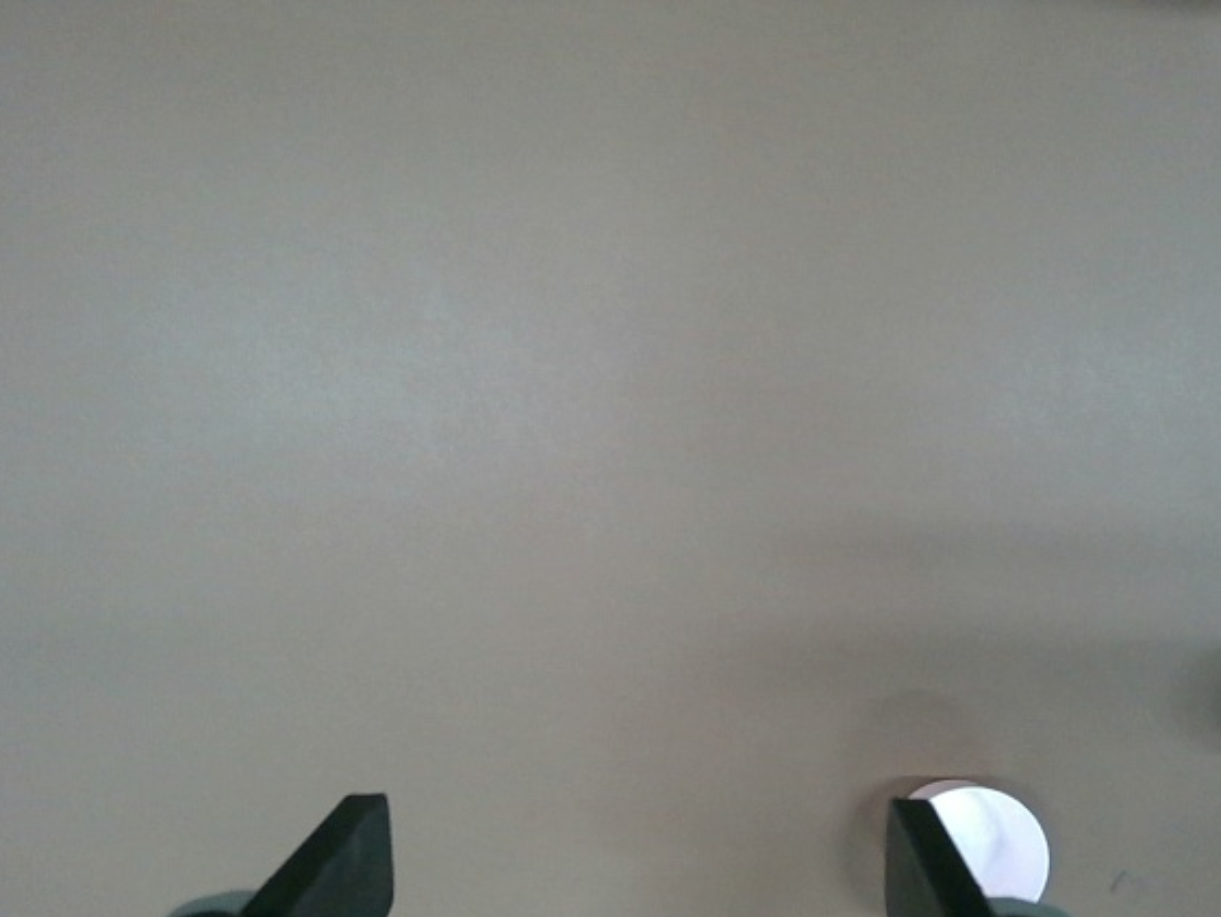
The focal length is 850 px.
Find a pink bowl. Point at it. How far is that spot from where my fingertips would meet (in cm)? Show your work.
Where the fingertips would meet: at (638, 849), depth ≈ 16.4 cm
Pink bowl: at (993, 842), depth ≈ 64.6 cm
Forward = object depth - fingertip depth = 64.6 - 16.4 = 48.2 cm
Right of the fingertips ≈ 24.4 cm
Down from the fingertips ≈ 17.8 cm
Straight-line distance = √(forward² + right² + down²) = √(48.2² + 24.4² + 17.8²) = 56.9 cm
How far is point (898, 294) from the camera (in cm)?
61.2
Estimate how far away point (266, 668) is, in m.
0.627
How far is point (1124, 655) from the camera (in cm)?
64.4
